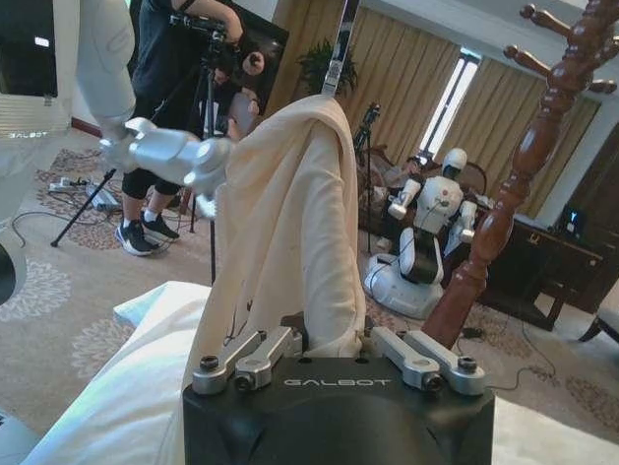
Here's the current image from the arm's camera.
Is the point at (101, 278) less than 3 m from the camera? yep
At what distance from the camera does the point at (568, 320) appear? In m, please. Number only. 3.97
Would you say the point at (75, 176) or the point at (507, 149) is farther from the camera? point at (507, 149)
I'd like to know the distance between the point at (75, 176) and the point at (568, 320). In m, please. Number only. 4.70
Using depth, how far is the point at (368, 219) from the point at (101, 278)? In m, please. Number only. 2.57
Are the camera and the point at (368, 219) separated by more than 7 m? nope
how far is the point at (530, 440) from the point at (507, 149) in real life
In m, please. Number only. 4.59
